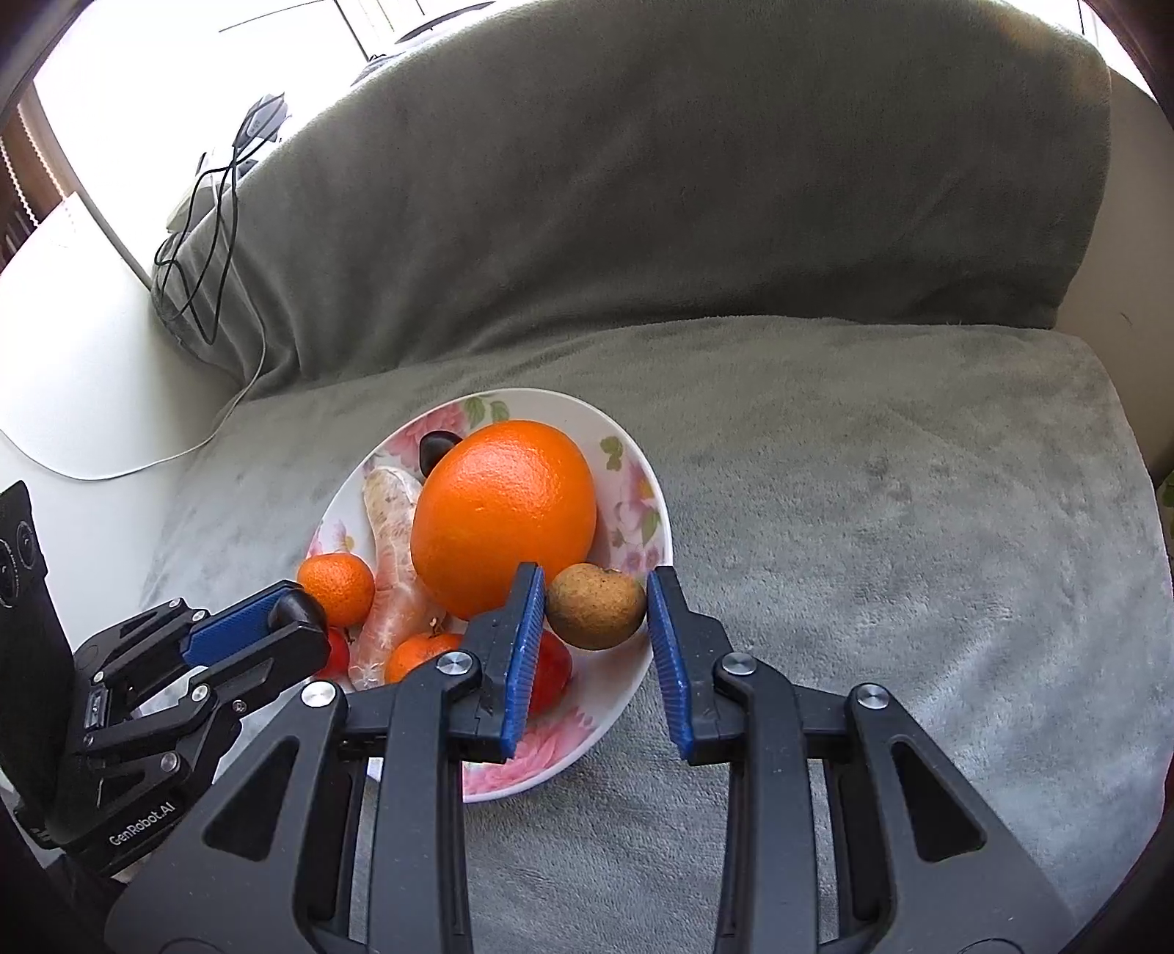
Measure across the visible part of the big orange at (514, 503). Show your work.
Real size: about 7.0 cm
Opposite edges: (412, 558), (587, 466)
Apparent size = sqrt((587 - 412)^2 + (558 - 466)^2) = 198 px
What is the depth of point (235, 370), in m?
0.419
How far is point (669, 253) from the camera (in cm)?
22.7
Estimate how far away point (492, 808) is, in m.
0.133
